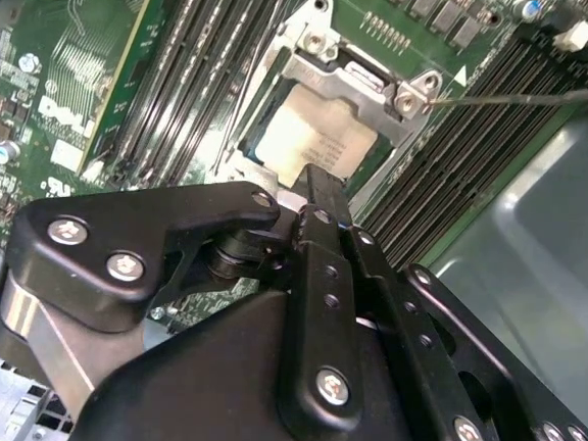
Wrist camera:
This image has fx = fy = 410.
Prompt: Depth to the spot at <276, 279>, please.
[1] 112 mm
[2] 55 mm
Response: 1

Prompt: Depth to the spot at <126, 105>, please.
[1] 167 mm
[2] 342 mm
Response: 1

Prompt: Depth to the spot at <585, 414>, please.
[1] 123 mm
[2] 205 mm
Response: 1

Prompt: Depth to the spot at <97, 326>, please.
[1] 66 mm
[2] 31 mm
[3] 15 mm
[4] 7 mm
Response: 1

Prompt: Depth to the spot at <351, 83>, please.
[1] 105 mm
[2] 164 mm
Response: 2

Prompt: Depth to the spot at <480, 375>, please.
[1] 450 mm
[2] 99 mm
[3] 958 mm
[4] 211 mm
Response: 2

